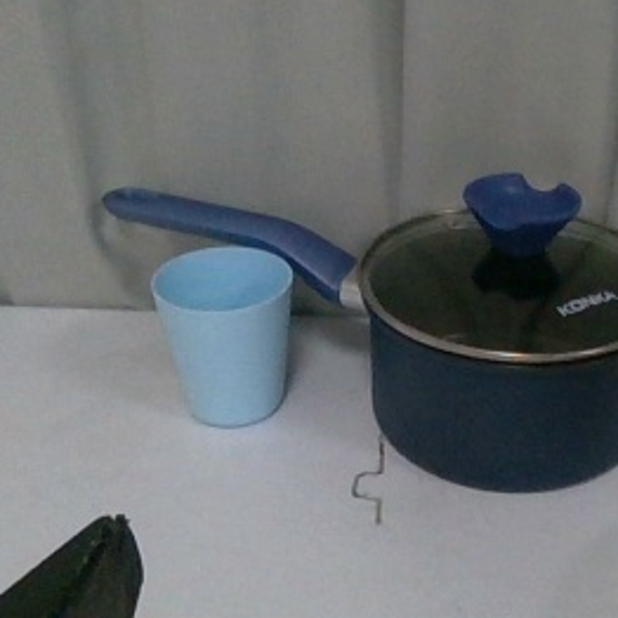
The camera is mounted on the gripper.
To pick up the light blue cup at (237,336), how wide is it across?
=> 6.4 centimetres
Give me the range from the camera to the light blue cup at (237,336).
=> 50.3 centimetres
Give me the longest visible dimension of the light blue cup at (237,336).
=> 10.3 centimetres
